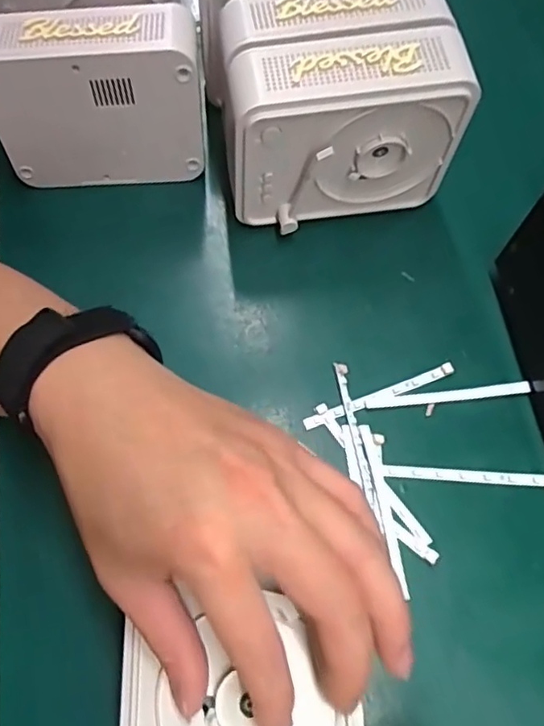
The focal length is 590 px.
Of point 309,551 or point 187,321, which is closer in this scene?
point 309,551

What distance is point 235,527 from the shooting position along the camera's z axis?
0.638 feet

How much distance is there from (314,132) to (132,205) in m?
0.151

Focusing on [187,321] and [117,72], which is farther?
[187,321]

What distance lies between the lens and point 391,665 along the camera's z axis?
22.3 cm

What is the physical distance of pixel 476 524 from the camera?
0.315m

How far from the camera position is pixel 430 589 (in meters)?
0.298

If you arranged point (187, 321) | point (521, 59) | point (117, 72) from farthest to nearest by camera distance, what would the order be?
point (521, 59) > point (187, 321) > point (117, 72)

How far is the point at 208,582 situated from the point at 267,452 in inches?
2.04

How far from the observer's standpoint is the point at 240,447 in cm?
21.4

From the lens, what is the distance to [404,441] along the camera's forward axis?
0.328 m

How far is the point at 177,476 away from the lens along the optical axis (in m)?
0.201

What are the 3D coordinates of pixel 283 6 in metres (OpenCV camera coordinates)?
(0.004, -0.193, 0.326)

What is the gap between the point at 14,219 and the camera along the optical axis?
0.403m

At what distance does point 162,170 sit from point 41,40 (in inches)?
4.16

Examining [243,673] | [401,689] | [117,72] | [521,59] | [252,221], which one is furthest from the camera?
[521,59]

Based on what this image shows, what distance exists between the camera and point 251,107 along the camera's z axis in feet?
0.983

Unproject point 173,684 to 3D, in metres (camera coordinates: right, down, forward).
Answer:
(-0.039, 0.123, 0.219)

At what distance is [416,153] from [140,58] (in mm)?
161

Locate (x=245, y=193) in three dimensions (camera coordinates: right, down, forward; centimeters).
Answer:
(-1.8, -10.1, 35.4)

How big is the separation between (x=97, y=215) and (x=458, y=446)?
281 millimetres

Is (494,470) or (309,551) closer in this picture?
(309,551)

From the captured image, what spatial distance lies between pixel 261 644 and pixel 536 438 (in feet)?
0.667
